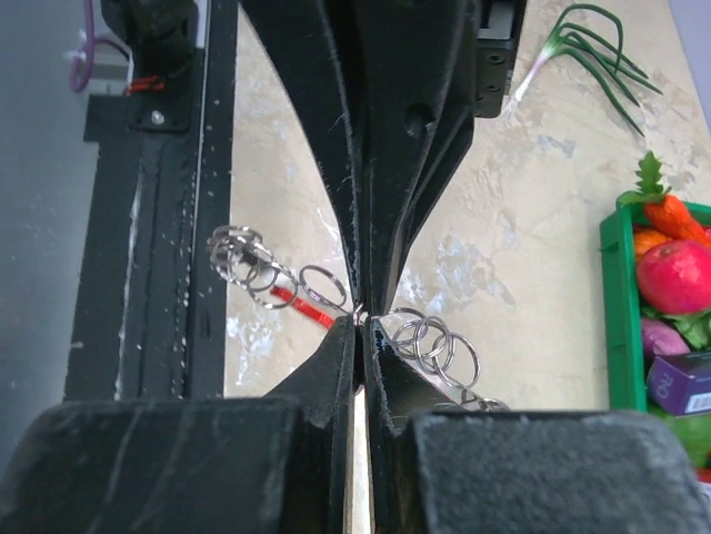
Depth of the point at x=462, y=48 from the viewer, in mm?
112 mm.
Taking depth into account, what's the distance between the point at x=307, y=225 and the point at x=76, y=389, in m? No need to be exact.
0.29 m.
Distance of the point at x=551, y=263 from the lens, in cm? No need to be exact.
55 cm.
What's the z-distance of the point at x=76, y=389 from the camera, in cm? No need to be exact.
43 cm.
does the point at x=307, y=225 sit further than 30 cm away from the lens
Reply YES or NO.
YES.
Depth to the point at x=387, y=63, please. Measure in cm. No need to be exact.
10 cm.
